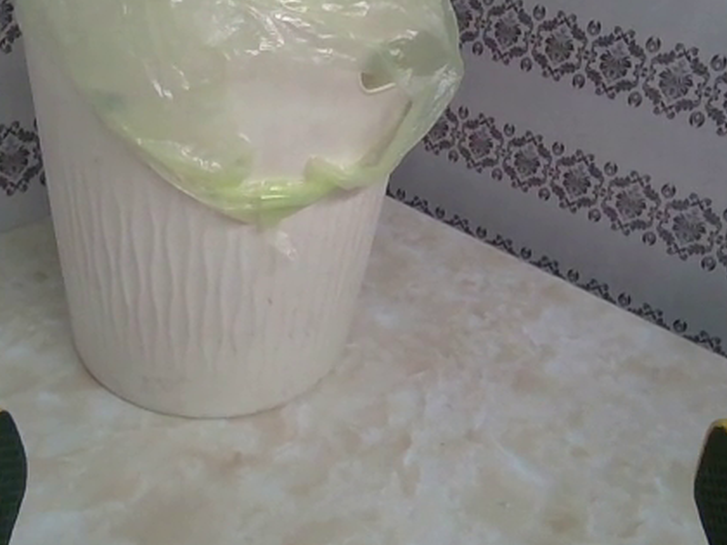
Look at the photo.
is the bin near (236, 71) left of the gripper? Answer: yes
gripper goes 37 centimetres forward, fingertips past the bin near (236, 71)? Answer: yes
